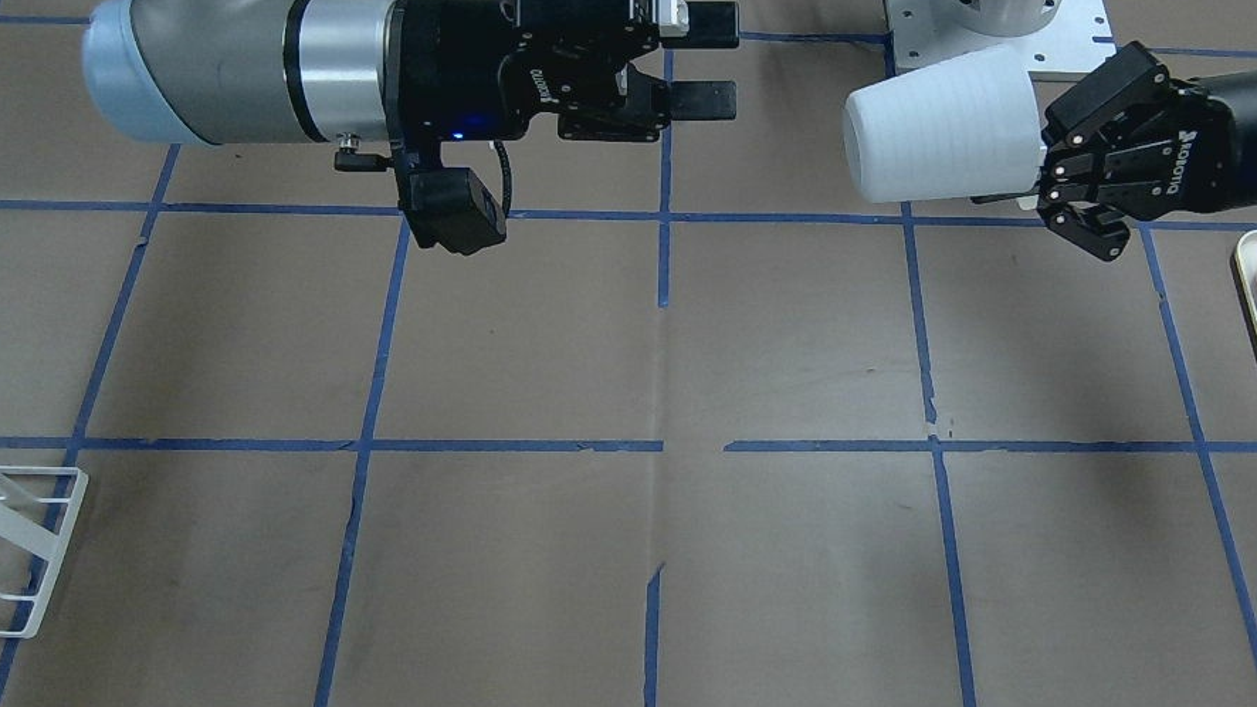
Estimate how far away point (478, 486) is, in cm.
83.0
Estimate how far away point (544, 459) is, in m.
0.84
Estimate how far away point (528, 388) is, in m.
0.87
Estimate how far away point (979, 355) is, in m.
0.91
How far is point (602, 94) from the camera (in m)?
0.53
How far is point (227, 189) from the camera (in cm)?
96.1
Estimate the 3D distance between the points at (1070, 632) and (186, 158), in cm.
92.9
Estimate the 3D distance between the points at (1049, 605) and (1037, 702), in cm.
7.6
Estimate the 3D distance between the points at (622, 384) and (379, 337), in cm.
22.6
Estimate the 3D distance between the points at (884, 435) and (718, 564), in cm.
18.4
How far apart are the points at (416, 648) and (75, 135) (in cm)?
63.4
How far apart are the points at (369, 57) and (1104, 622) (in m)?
0.68
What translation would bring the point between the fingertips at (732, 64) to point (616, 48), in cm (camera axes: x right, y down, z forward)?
-5.6, 0.4, -4.9
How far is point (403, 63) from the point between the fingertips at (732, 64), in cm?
16.6
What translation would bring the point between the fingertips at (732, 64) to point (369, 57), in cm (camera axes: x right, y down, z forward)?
-17.8, 0.6, -4.0
